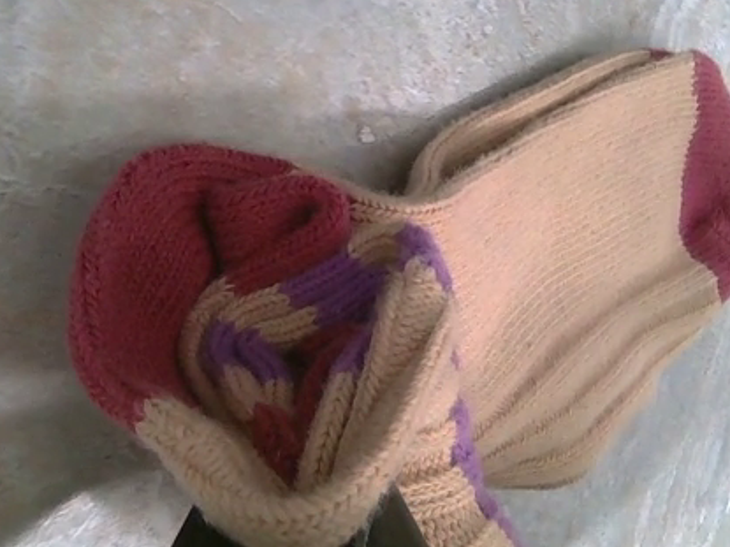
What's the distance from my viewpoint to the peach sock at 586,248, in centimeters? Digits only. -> 15.9
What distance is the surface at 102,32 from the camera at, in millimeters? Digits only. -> 85
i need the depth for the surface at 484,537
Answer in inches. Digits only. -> 4.1
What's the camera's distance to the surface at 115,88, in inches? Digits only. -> 3.4
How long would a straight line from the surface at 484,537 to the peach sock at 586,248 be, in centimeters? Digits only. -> 7.6
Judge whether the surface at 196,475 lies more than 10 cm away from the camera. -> Nope.
